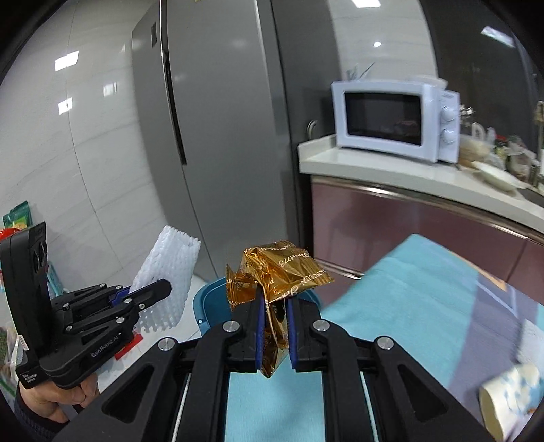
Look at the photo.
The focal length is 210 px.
Of the two, the spot at x=409, y=251 and the spot at x=360, y=346, the one nearest the camera is the spot at x=360, y=346.
The distance between the camera and the spot at x=143, y=225 comes out to 116.7 centimetres.
The estimated depth of the spot at x=112, y=247 from the camera is 100.9 centimetres.
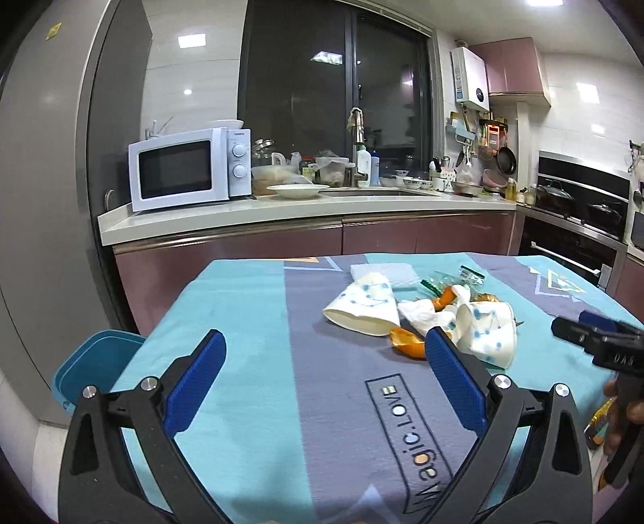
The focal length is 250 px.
Of the two, the spot at x=208, y=408 and the spot at x=362, y=281, the one nearest the camera is the spot at x=208, y=408.
The distance between the camera and the spot at x=224, y=111 comes out to 100.3 centimetres.
The estimated depth of the spot at x=314, y=298 from the camera is 37.7 centimetres.
